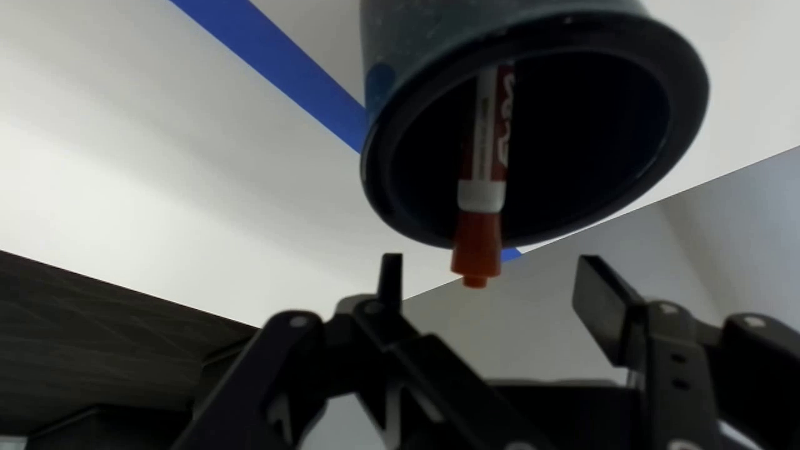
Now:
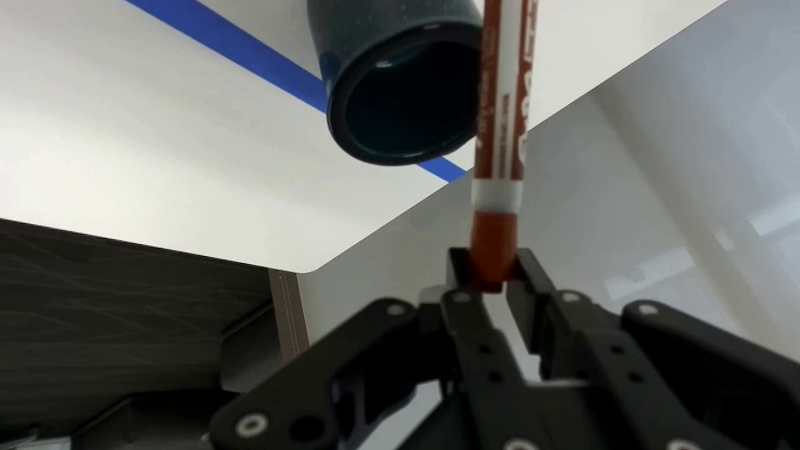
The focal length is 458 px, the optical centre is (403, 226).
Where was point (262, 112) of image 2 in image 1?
[271, 135]
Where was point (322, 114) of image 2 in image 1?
[357, 154]
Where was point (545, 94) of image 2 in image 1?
hidden
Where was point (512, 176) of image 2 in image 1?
moved
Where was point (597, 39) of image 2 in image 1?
[745, 113]
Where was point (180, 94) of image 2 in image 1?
[156, 89]
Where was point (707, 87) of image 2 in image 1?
[782, 194]
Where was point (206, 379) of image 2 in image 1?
[179, 402]
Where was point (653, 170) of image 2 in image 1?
[709, 274]
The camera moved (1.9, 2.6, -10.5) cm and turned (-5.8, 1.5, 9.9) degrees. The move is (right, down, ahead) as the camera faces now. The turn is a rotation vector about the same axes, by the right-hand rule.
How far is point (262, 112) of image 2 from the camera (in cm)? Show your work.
Same point in image 1: (271, 135)
Lens distortion: small
With the camera's turn undone = (271, 135) rotated by (5.8, -1.5, -9.9) degrees = (236, 111)
Disparity in x = 236 − 262 = -26 px
Pixels from centre = 236 − 403 = -167 px
Depth = (focal length × move right − pixels from centre × move ahead) / disparity = (458 × 1.9 − (-167) × (-10.5)) / (-26) = (870.2 − 1753.5) / (-26) = -883.3 / (-26) = 34.0 cm
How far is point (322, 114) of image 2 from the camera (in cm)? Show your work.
Same point in image 1: (357, 154)
Lens distortion: small
With the camera's turn undone = (357, 154) rotated by (5.8, -1.5, -9.9) degrees = (328, 116)
Disparity in x = 328 − 322 = 6 px, too small to triangulate
Depth by eye ≈ 35.5 cm
